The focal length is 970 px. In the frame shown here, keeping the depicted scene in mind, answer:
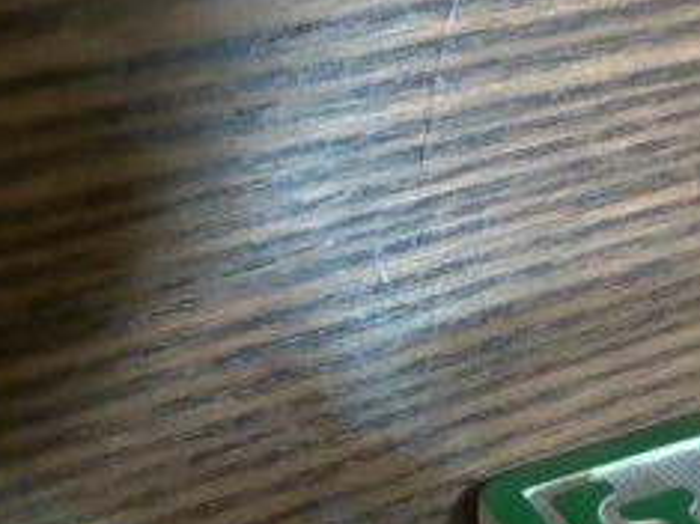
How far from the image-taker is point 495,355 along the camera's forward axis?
92 mm

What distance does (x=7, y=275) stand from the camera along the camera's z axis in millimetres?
74

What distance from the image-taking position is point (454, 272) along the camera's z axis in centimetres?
8.7

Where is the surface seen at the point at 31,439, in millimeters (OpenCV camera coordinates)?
(-26, 14, 79)

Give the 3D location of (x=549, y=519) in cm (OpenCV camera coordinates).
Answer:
(1.9, 2.5, 9.1)

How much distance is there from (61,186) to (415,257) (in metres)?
0.03

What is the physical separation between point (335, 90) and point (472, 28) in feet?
0.04

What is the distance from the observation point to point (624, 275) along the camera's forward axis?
9.3 cm

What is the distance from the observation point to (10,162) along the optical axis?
0.235 feet

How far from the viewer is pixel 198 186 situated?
0.08 metres

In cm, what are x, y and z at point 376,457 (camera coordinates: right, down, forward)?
(0.3, 1.9, 9.2)

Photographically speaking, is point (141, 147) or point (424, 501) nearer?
point (141, 147)

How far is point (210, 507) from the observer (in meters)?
0.09

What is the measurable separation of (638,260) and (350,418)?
0.03m

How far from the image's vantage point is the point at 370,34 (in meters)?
0.08

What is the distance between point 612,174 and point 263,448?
4.1 cm

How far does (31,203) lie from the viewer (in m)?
0.07

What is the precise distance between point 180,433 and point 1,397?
0.01 metres

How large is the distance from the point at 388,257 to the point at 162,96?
0.02 m
